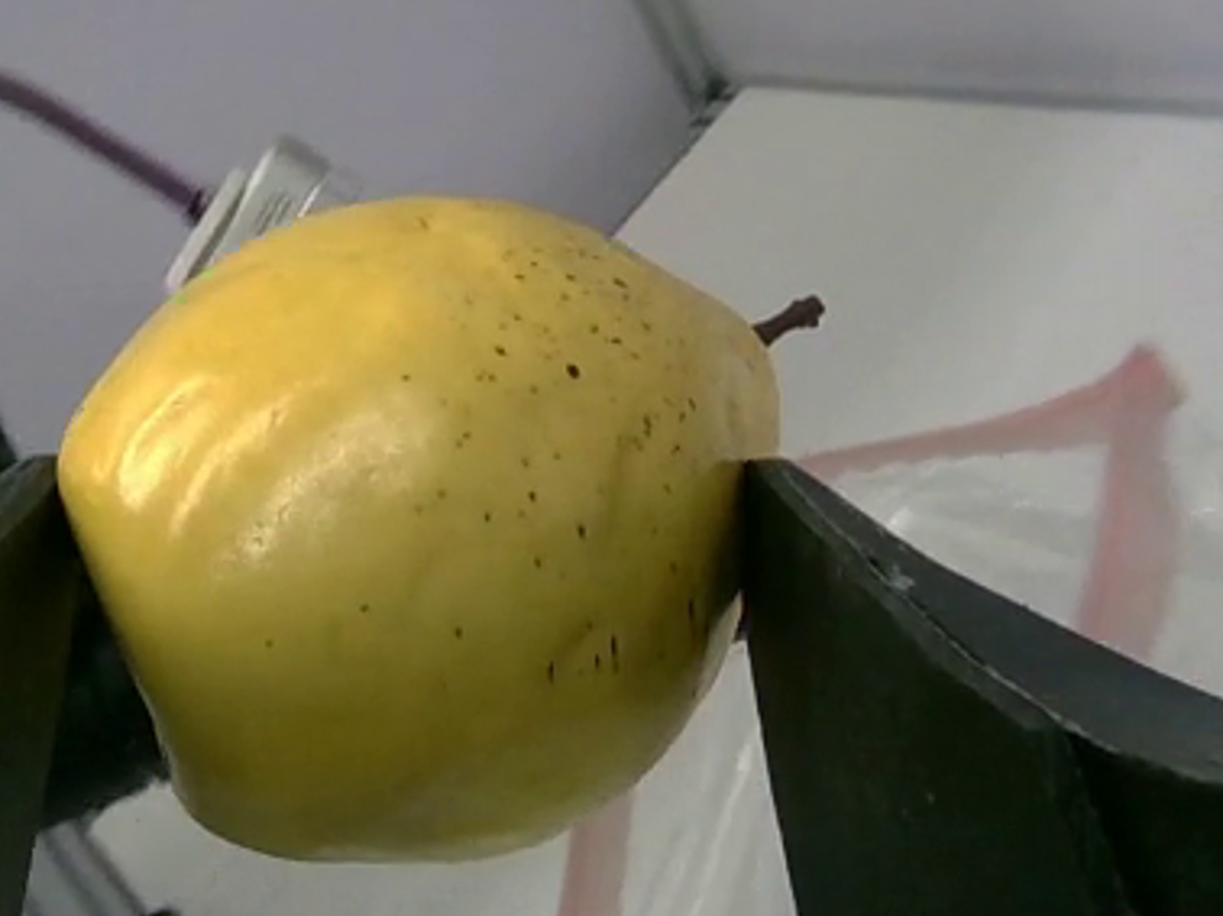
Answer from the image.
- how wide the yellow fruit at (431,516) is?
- about 6.7 centimetres
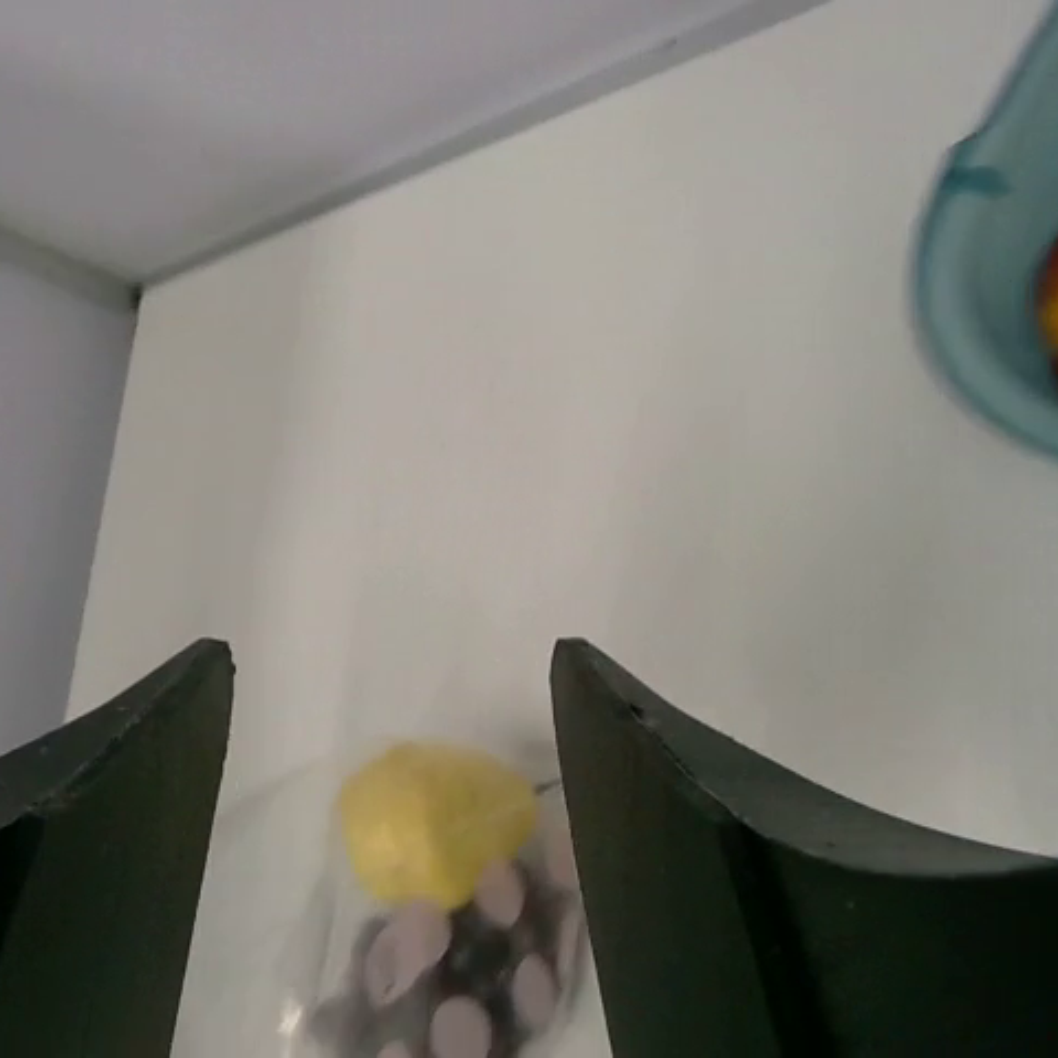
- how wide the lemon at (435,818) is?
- about 9.1 centimetres
